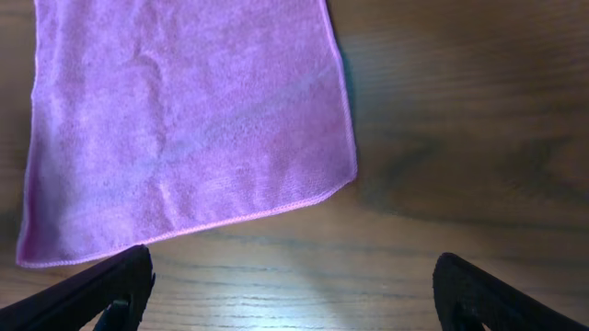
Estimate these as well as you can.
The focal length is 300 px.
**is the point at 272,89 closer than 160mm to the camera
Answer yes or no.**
No

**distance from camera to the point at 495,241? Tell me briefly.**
The camera depth at the point at 495,241 is 180mm.

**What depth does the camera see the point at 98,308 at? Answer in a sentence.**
The distance from the camera to the point at 98,308 is 70mm.

